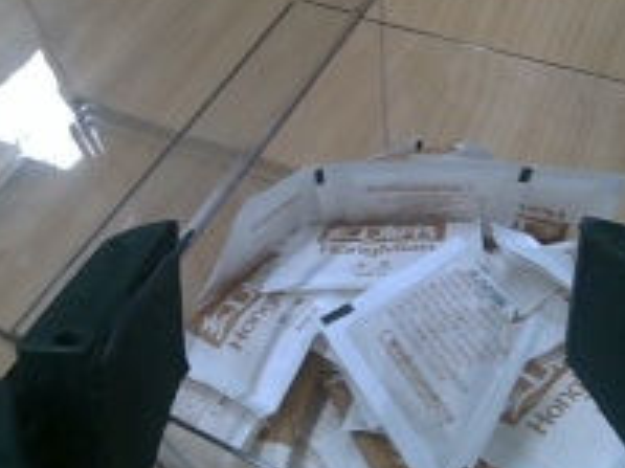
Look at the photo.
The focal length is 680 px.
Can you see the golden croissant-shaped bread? no
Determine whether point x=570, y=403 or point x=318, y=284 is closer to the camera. point x=570, y=403
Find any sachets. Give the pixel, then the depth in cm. x=425, y=325, 18.6 centimeters
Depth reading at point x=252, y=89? approx. 20.4 centimeters
